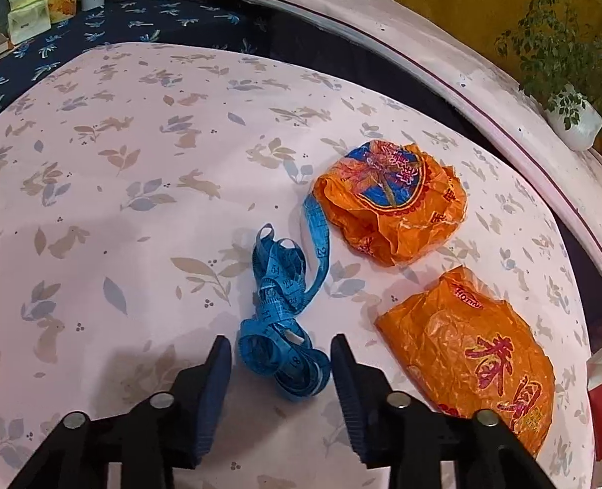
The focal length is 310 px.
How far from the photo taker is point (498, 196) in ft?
0.90

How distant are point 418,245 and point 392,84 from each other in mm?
358

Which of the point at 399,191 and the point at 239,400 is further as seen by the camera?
the point at 399,191

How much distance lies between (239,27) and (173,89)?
0.39m

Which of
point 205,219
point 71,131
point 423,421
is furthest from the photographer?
point 71,131

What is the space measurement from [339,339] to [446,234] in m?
0.12

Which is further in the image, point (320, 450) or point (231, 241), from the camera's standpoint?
point (231, 241)

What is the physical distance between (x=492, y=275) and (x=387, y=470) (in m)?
0.16

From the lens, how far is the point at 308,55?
570 mm

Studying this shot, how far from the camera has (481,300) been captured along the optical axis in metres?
0.15

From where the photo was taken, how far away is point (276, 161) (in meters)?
0.20

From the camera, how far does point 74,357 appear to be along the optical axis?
0.339ft

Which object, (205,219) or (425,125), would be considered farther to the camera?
(425,125)

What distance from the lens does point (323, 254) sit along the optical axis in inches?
6.09

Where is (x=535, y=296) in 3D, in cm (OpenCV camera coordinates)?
(20.9, 4.1, 21.0)

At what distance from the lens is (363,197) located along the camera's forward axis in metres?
0.18

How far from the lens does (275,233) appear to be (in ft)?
0.55

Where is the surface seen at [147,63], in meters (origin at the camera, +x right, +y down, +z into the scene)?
(-0.160, -0.199, 0.259)

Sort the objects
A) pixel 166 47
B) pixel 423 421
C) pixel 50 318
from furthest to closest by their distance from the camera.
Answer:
1. pixel 166 47
2. pixel 50 318
3. pixel 423 421

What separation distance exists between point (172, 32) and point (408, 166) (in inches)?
17.22

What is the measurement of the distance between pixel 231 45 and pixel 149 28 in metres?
0.19

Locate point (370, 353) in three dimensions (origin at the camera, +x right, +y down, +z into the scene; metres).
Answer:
(0.035, 0.054, 0.144)

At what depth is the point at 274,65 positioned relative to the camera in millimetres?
298
